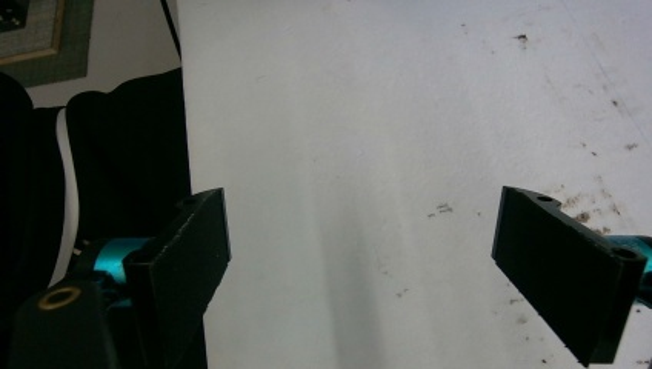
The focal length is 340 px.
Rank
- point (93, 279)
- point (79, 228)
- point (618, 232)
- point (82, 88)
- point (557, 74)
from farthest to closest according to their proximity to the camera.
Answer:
point (82, 88)
point (79, 228)
point (557, 74)
point (618, 232)
point (93, 279)

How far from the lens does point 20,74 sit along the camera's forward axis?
1110 millimetres

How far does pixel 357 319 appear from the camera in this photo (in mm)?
197

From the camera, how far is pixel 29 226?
1.006ft

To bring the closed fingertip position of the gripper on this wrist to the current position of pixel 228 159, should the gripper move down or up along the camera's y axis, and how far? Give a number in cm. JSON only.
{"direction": "up", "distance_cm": 2.4}

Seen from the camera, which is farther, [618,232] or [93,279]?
[618,232]

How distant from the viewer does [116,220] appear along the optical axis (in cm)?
33.8

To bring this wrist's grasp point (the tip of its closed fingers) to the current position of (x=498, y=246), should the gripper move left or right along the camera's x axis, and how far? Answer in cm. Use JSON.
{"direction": "right", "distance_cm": 4.6}

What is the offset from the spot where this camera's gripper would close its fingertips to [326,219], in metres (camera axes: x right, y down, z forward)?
(-0.008, 0.016, 0.106)

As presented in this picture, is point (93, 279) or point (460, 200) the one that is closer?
point (93, 279)

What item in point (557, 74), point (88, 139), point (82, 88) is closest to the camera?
point (557, 74)

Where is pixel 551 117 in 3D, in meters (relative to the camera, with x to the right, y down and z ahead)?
(0.152, -0.045, 0.223)

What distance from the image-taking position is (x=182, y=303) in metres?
0.072

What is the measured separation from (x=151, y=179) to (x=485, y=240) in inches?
12.73

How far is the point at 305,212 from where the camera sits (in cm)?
22.1

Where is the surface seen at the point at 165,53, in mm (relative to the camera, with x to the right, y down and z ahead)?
(-518, -423, 1073)

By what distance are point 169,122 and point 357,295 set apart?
11.59 inches

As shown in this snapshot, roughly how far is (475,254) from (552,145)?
91 millimetres

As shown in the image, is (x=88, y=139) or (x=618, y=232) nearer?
(x=618, y=232)

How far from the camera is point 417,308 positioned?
196 millimetres

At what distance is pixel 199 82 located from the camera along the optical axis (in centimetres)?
26.3

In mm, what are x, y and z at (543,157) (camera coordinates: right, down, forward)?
(141, -17, 215)

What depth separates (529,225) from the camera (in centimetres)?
8.7

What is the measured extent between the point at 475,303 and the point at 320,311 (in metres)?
0.091

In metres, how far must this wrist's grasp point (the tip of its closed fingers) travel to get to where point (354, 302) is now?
0.109

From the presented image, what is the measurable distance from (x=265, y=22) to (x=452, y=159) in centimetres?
18.5

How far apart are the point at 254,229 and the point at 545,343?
0.596 feet
